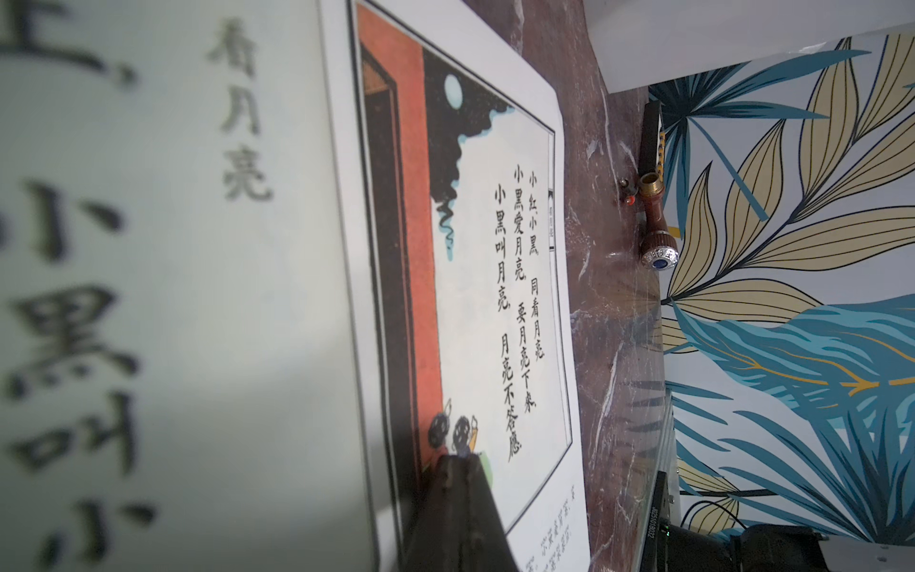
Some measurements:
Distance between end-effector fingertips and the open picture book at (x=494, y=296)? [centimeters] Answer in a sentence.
That's about 5.6 centimeters.

